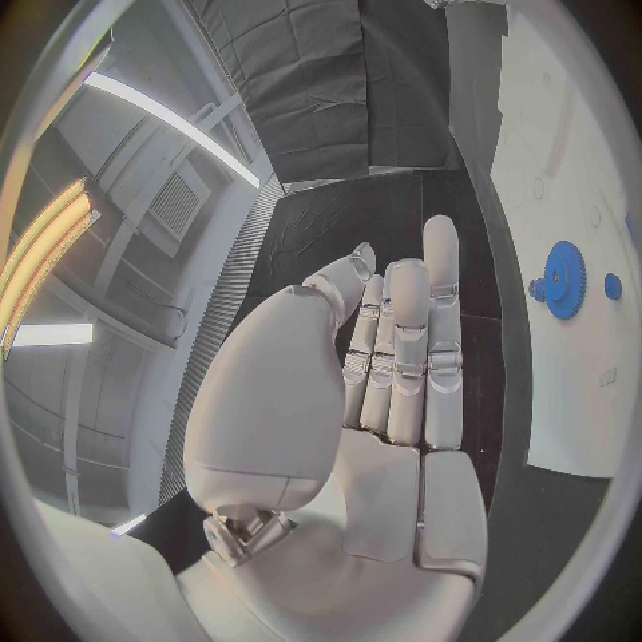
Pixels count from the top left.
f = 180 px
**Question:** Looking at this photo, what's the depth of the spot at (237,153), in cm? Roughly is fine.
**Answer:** Its depth is about 171 centimeters.

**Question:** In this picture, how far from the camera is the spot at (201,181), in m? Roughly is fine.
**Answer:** About 1.40 meters from the camera.

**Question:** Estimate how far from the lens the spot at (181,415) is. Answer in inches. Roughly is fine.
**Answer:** About 45 inches.

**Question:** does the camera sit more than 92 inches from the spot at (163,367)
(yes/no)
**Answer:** no

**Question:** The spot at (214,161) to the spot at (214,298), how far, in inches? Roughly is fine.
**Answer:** Close to 49 inches.

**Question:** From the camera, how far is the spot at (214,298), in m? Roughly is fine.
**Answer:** I'd estimate 1.40 meters.

